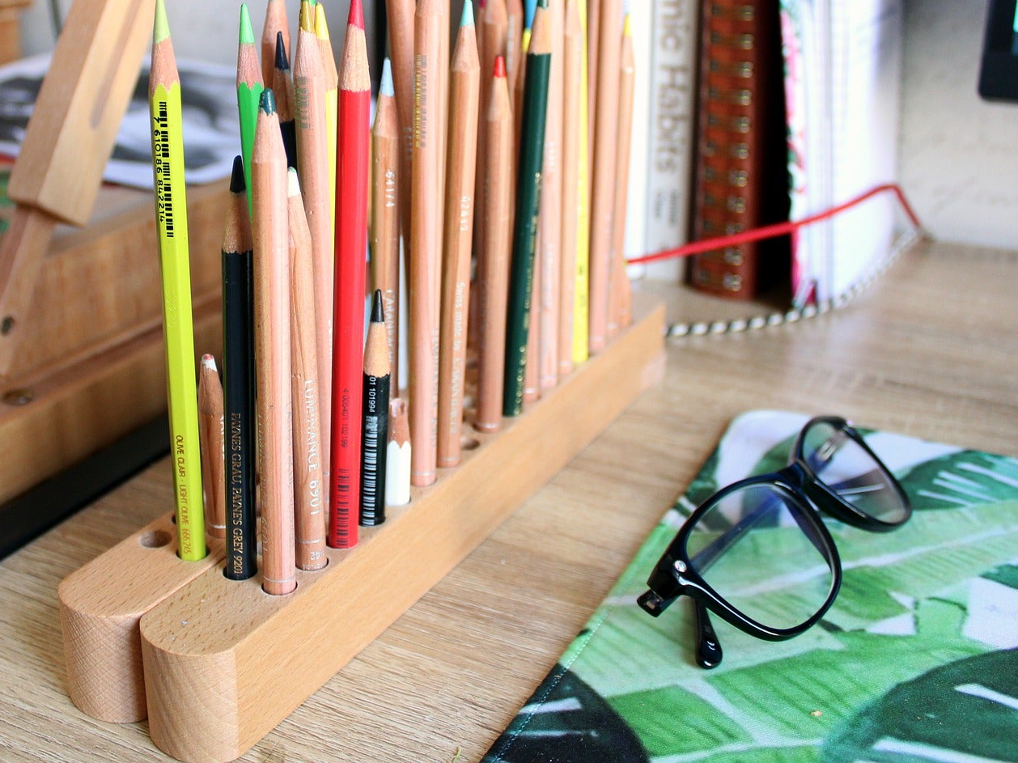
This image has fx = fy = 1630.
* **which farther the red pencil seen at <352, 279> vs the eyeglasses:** the eyeglasses
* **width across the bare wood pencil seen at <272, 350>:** 0.009 metres
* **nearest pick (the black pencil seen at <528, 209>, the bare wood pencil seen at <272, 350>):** the bare wood pencil
